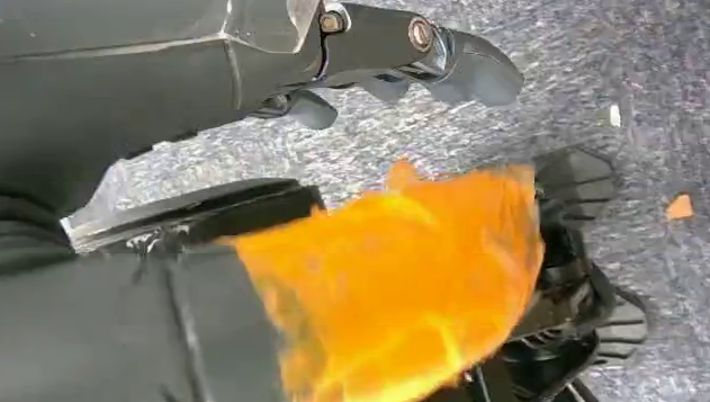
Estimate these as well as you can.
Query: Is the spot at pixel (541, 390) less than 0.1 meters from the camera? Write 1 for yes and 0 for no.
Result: 0
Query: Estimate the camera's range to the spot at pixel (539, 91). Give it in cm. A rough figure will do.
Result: 55 centimeters.
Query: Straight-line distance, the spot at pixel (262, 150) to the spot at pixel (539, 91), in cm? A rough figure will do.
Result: 44 centimeters.
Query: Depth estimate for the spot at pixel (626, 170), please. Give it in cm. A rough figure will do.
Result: 51 centimeters.
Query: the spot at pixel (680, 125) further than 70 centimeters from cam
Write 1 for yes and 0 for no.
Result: 0
